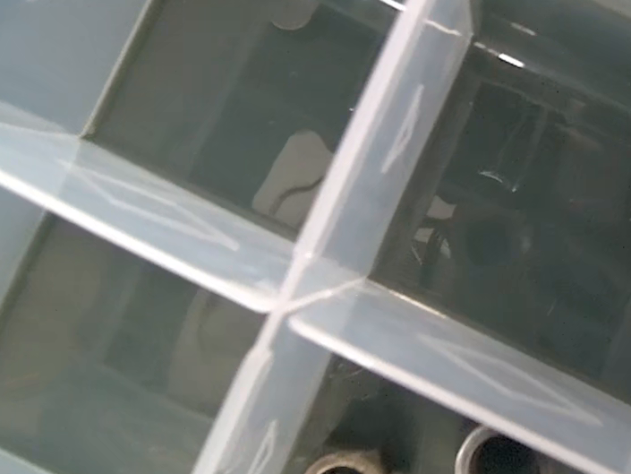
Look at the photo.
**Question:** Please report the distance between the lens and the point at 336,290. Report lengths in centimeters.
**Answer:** 11.5cm

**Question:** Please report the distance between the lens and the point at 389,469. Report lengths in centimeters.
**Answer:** 13.8cm

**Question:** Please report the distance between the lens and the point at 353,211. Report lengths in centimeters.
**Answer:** 10.2cm

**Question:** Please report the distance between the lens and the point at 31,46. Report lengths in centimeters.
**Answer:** 13.7cm

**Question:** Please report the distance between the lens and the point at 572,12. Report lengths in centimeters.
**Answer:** 10.3cm

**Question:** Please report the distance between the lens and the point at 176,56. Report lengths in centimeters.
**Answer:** 15.5cm

